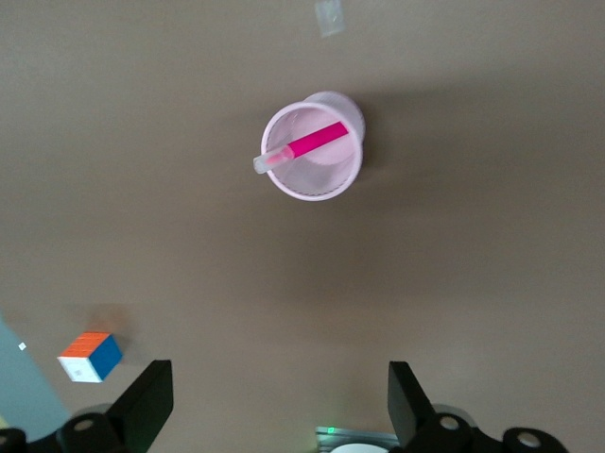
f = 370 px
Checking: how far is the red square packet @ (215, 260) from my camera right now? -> red square packet not visible
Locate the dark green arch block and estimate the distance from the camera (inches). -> not in view
At which pixel can you see the small colour cube, and how far away, in inches? -> (92, 356), 24.1 inches
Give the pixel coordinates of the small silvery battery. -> no small silvery battery in view
